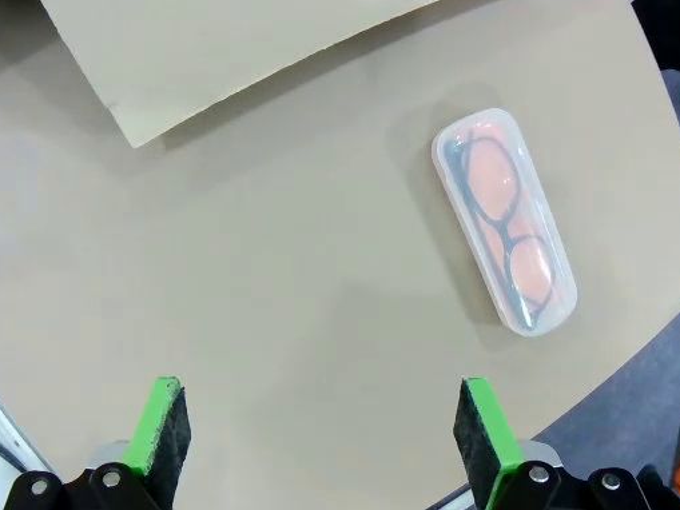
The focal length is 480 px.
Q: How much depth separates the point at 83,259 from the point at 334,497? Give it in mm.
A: 61 mm
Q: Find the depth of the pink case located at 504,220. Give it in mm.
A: 324 mm
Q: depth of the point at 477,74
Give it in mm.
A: 313 mm
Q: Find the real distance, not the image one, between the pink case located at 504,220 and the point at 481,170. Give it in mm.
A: 40 mm
